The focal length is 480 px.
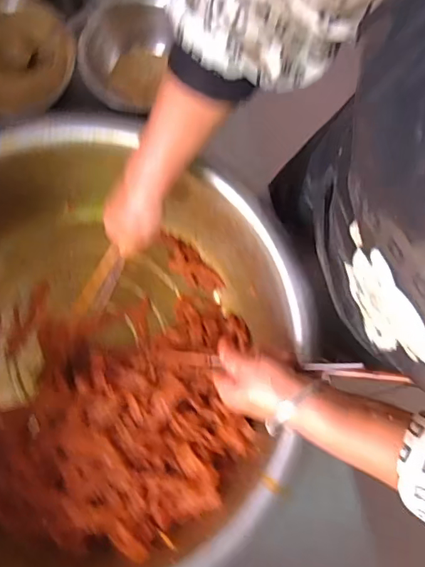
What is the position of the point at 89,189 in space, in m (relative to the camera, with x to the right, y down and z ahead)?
(-0.176, -0.134, 0.654)

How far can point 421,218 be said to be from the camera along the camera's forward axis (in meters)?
0.217

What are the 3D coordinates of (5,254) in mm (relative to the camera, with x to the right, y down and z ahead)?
(-301, -44, 665)

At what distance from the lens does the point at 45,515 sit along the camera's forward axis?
0.614 meters

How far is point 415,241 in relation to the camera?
23.0 centimetres

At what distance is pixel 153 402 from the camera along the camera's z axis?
631 millimetres

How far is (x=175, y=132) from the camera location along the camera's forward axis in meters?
0.430

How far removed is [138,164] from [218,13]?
170 mm

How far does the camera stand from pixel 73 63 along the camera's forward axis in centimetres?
66.9

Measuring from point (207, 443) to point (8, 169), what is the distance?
42.9cm

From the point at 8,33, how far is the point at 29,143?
0.240 m

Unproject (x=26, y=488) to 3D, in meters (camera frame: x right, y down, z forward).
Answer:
(-0.248, 0.266, 0.628)

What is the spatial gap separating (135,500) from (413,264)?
0.489 meters

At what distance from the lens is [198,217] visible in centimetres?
68.3

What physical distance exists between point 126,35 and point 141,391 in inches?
20.55

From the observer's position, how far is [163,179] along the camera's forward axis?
47.2cm

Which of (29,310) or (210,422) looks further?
(29,310)

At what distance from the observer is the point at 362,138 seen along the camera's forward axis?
0.259 m

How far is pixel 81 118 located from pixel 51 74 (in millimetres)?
157
